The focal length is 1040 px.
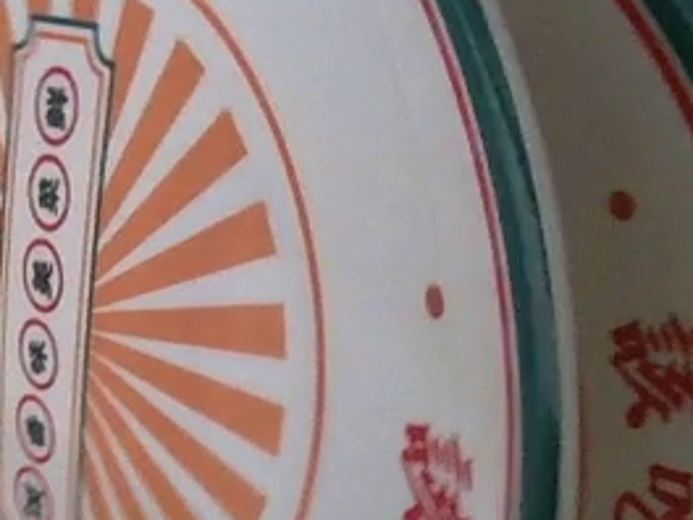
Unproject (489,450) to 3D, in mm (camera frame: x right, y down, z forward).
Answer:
(12, 16, 87)

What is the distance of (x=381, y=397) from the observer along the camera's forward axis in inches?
3.76

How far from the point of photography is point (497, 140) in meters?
0.08

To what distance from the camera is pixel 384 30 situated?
0.09 metres

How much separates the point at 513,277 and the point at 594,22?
3.7cm

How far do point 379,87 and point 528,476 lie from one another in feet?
0.11

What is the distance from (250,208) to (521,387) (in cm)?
3.6

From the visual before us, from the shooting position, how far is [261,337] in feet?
0.35

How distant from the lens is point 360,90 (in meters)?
0.09

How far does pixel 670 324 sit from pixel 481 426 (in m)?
0.03

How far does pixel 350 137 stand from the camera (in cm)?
9.4

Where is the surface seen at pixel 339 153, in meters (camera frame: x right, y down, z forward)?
(-0.001, -0.009, 0.095)

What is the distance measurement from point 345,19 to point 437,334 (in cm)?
2.8

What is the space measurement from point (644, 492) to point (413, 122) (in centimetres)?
5.0

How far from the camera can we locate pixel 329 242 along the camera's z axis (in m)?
0.10

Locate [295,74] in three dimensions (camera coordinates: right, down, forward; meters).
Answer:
(-0.005, -0.017, 0.097)

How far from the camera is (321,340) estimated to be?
101 millimetres

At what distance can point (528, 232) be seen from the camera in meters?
0.08
